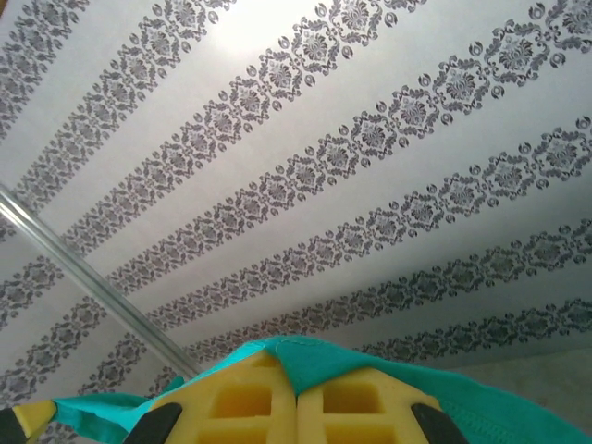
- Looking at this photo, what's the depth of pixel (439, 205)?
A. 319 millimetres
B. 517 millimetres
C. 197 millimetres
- B
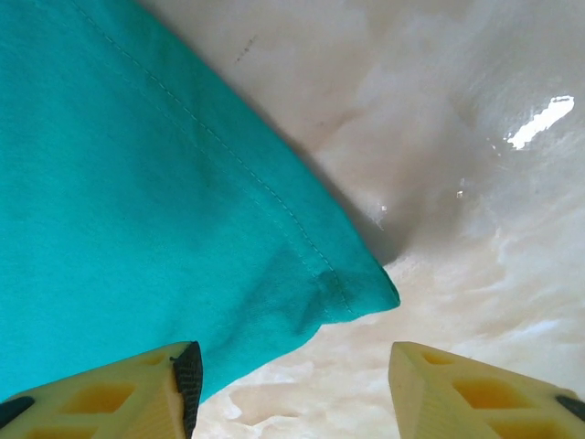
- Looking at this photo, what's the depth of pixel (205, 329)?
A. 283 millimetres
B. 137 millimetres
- B
